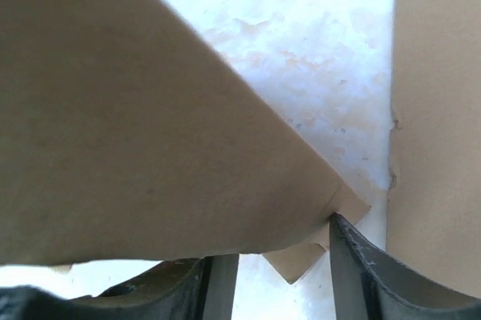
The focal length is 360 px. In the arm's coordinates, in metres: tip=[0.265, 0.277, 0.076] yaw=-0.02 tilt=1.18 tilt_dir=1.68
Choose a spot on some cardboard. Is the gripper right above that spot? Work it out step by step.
Cardboard: pixel (122, 157)
Going straight down, the gripper lands at: (284, 221)
Offset right in the picture ≈ -0.002 m
Offset up in the picture ≈ -0.001 m
Picture right, in the arm's axes = (cos(yaw), sin(yaw)) = (cos(-0.02), sin(-0.02)) = (1.000, -0.020)
Picture up, in the arm's axes = (-sin(yaw), cos(yaw)) = (0.020, 1.000)
Move = offset right × picture right + offset up × picture up = -0.002 × (1.000, -0.020) + (-0.001) × (0.020, 1.000) = (-0.002, -0.001) m
New position = tip + move = (0.265, 0.277) + (-0.002, -0.001) = (0.263, 0.276) m
Length of the move = √((-0.002)² + (-0.001)²) = 0.002 m
Lined up (within 0.02 m)? 0.002 < 0.02, so yes
